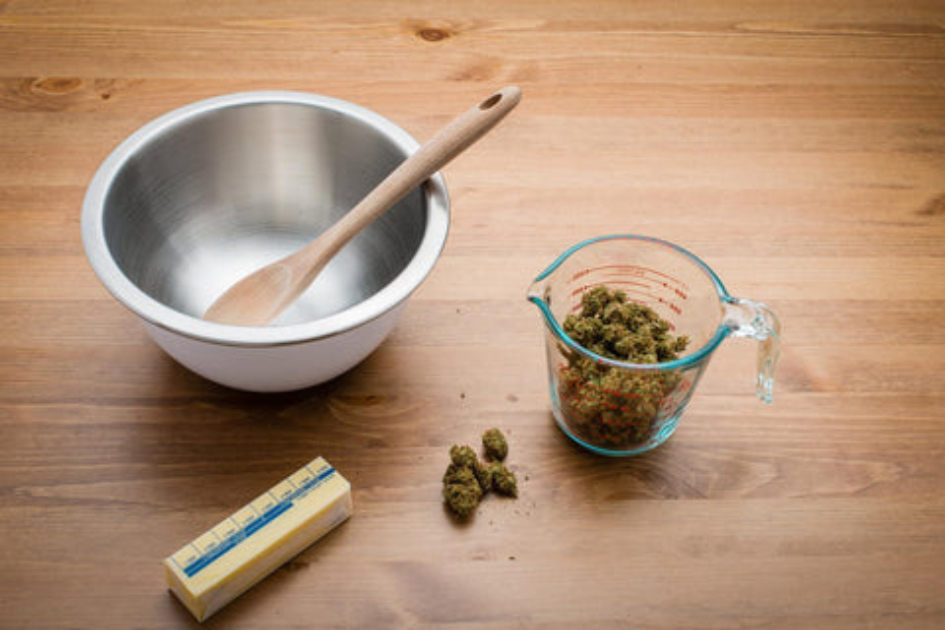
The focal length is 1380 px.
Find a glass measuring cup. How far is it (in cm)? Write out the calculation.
Location: (642, 386)
Endpoints: (552, 398), (723, 286)
Span in pixels = sqrt((723 - 552)^2 + (398 - 286)^2) = 204 px
True span: about 11.7 cm
Distance from the camera = focal length * true span / span in pixels = 1380 * 11.7 / 204 = 79.1 cm
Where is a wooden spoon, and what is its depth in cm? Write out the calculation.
Location: (325, 245)
Endpoints: (207, 319), (518, 91)
Span in pixels = sqrt((518 - 207)^2 + (319 - 91)^2) = 386 px
True span: about 22.5 cm
Distance from the camera = focal length * true span / span in pixels = 1380 * 22.5 / 386 = 80.4 cm
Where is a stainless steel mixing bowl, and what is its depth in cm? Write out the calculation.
Location: (256, 219)
Endpoints: (83, 219), (441, 247)
Span in pixels = sqrt((441 - 83)^2 + (247 - 219)^2) = 359 px
True span: about 22.1 cm
Distance from the camera = focal length * true span / span in pixels = 1380 * 22.1 / 359 = 85.0 cm
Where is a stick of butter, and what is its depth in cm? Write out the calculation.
Location: (258, 538)
Endpoints: (178, 595), (345, 479)
Span in pixels = sqrt((345 - 178)^2 + (595 - 479)^2) = 203 px
True span: about 10.7 cm
Distance from the camera = focal length * true span / span in pixels = 1380 * 10.7 / 203 = 72.7 cm
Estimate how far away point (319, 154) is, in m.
0.868
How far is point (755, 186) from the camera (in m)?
0.973
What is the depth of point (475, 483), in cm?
76.7
